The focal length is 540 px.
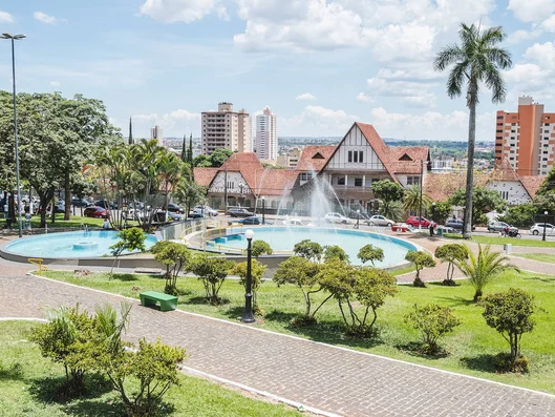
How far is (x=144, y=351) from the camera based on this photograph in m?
7.99

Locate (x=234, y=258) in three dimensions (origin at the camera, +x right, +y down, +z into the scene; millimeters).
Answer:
(-1996, 2336, 24833)

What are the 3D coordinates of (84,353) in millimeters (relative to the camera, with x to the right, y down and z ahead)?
(-3045, 2284, 8409)

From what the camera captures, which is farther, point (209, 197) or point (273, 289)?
point (209, 197)

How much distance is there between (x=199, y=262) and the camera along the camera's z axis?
56.0ft

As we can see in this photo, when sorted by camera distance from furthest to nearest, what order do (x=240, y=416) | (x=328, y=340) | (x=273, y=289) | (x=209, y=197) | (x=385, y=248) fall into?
(x=209, y=197) → (x=385, y=248) → (x=273, y=289) → (x=328, y=340) → (x=240, y=416)

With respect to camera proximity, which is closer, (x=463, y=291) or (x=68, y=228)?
(x=463, y=291)

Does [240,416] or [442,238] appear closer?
[240,416]

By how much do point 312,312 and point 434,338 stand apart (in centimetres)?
431

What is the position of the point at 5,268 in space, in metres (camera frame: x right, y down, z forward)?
(-11.96, 2.63, 23.42)

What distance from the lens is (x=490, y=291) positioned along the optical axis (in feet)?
67.8

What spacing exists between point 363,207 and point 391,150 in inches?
339

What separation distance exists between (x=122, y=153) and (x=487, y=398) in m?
32.4

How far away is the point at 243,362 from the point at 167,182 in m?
30.3

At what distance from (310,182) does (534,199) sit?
25.1 metres

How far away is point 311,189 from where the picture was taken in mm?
66318

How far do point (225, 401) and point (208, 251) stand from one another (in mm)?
18980

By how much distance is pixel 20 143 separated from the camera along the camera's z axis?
110 feet

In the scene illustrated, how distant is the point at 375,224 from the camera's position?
5208 centimetres

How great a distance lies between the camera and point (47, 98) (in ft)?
133

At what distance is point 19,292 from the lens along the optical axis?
1789 centimetres

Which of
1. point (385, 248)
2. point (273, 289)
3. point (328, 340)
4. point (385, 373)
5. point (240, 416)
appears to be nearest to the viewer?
point (240, 416)

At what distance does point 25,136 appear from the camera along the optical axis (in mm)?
33613
